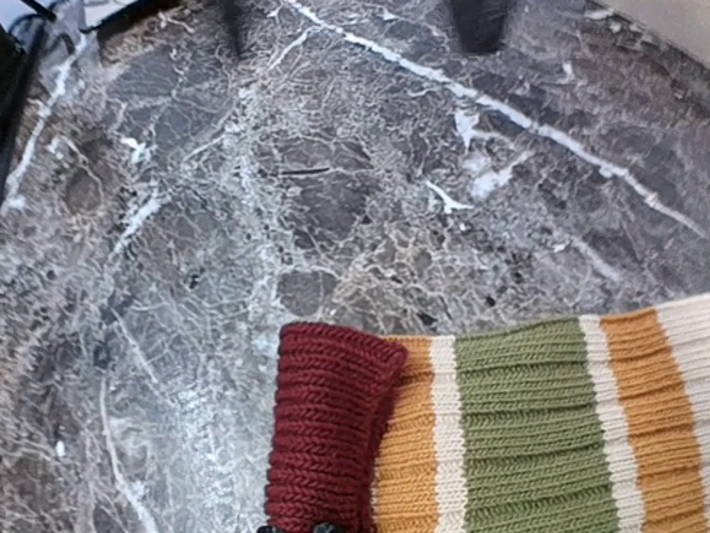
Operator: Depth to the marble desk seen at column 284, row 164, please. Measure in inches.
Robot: 6.8
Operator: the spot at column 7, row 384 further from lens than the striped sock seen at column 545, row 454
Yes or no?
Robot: yes
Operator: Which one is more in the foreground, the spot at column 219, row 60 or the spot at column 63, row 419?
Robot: spot at column 63, row 419
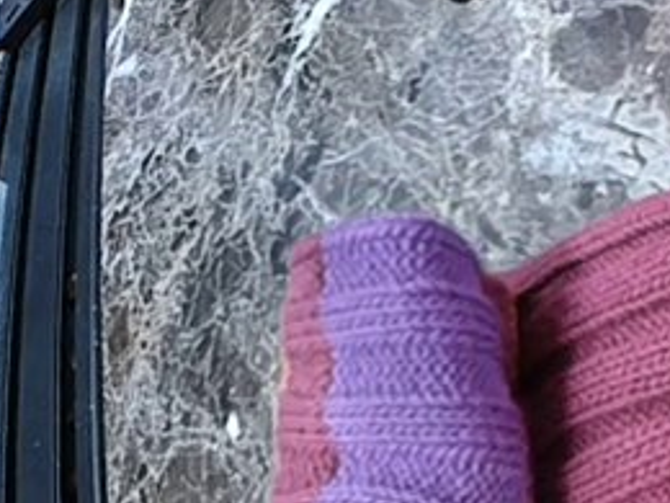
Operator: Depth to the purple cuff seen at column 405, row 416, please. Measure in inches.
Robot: 3.5
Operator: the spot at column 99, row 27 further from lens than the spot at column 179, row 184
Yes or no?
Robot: yes
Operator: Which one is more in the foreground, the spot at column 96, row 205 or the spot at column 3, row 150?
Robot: spot at column 96, row 205
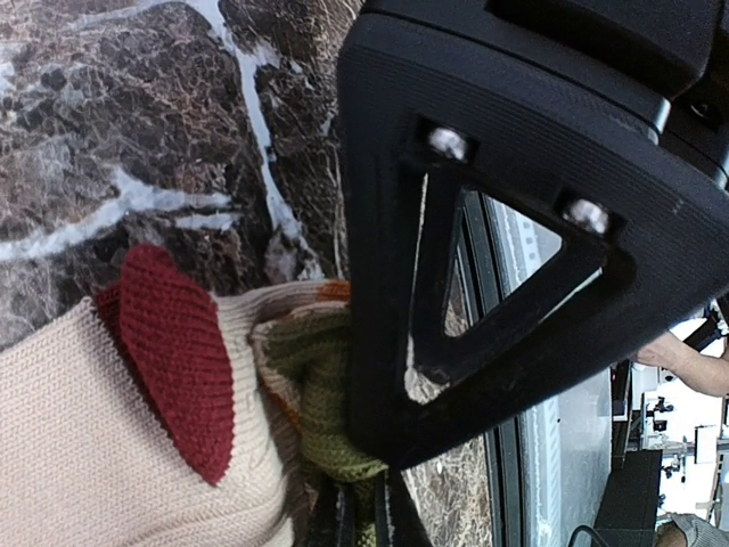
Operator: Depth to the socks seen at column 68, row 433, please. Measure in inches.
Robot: 2.1
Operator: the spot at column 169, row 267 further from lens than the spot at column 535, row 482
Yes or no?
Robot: no
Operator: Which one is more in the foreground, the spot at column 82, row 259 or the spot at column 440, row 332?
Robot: spot at column 82, row 259
